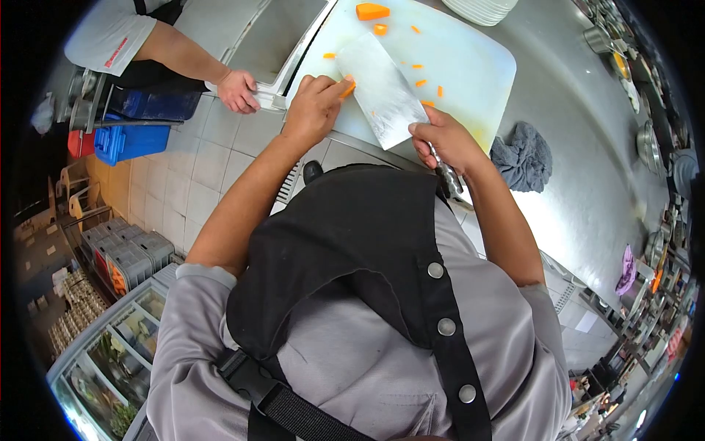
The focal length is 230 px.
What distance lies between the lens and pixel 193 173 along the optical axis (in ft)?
3.77

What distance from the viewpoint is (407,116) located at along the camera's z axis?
315 millimetres

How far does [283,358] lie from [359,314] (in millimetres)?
69

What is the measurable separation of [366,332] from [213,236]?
23.4 cm

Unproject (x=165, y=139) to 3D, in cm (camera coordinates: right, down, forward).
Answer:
(-132.5, -60.6, 101.9)

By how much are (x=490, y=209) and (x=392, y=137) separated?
0.611ft

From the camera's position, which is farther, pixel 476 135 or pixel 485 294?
pixel 476 135

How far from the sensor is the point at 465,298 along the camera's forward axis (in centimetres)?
17.4

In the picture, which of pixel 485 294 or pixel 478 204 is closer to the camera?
pixel 485 294

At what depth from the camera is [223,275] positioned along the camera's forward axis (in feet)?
0.77

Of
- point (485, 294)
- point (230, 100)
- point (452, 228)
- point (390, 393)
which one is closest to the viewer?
point (390, 393)

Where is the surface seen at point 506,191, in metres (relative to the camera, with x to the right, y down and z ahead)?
(0.212, -0.054, 0.275)

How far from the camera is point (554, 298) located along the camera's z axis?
141.3cm

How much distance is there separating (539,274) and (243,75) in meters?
0.80

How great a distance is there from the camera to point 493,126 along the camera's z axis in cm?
35.2

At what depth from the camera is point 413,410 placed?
11.0cm

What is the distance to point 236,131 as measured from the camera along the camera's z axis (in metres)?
1.10

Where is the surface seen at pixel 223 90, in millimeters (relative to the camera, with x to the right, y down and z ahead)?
(-391, -394, 468)

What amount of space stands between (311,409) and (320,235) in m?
0.15

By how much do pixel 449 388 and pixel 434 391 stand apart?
0.01 metres

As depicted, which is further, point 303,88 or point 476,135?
point 476,135

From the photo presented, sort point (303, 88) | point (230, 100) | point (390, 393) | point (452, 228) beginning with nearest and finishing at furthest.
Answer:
point (390, 393)
point (452, 228)
point (303, 88)
point (230, 100)

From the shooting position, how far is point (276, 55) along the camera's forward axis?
69.8 cm
